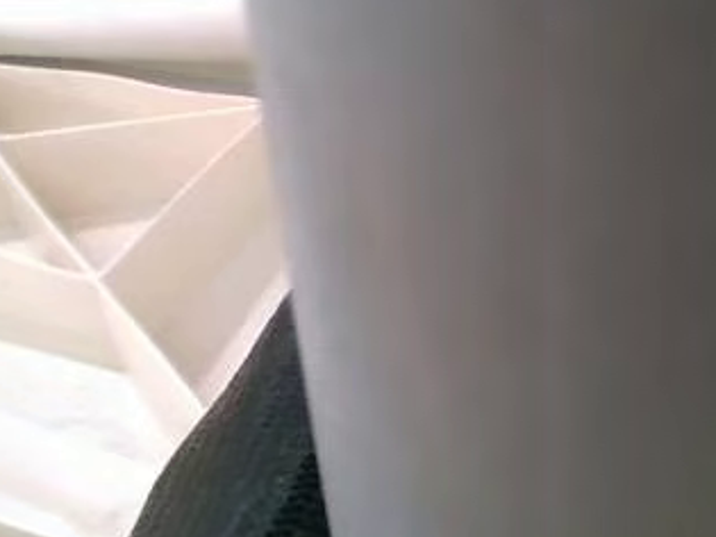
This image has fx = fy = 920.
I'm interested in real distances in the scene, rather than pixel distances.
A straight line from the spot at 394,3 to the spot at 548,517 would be 0.035 m long.
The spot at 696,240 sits 0.051 m from the camera.
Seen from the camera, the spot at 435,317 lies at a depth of 0.060 m.
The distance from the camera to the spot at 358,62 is 0.054 m.
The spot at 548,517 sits 0.063 m from the camera.
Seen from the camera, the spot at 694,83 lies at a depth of 0.047 m.
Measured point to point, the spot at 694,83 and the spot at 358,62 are 0.019 m apart.
